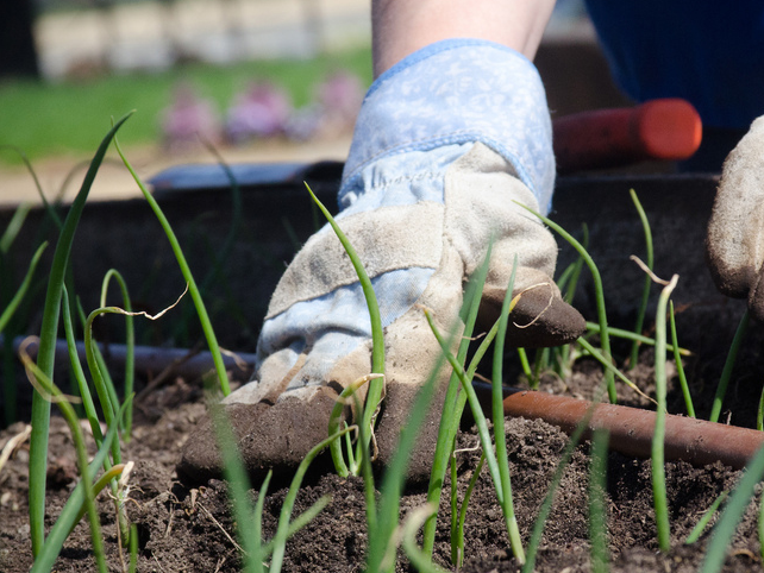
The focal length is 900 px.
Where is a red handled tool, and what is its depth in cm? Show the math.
Pixel: (573, 148)
Opposite edges: (149, 181), (700, 127)
Apparent span = √((700 - 149)² + (181 - 127)²) = 554 px
True span ≈ 33.0 cm
Distance = focal length × true span / apparent span = 900 × 33.0 / 554 = 53.6 cm
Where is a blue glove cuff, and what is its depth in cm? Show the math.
Pixel: (456, 114)
Opposite edges: (356, 121), (546, 107)
Apparent span = √((546 - 356)² + (121 - 107)²) = 191 px
True span ≈ 9.9 cm
Distance = focal length × true span / apparent span = 900 × 9.9 / 191 = 46.6 cm
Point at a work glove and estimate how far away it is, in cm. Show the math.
Pixel: (409, 253)
Opposite edges: (263, 468), (531, 67)
Apparent span = √((531 - 263)² + (468 - 67)²) = 482 px
True span ≈ 22.4 cm
Distance = focal length × true span / apparent span = 900 × 22.4 / 482 = 41.8 cm
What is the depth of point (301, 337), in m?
0.412
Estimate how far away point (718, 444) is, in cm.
34.7
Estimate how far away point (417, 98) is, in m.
0.465
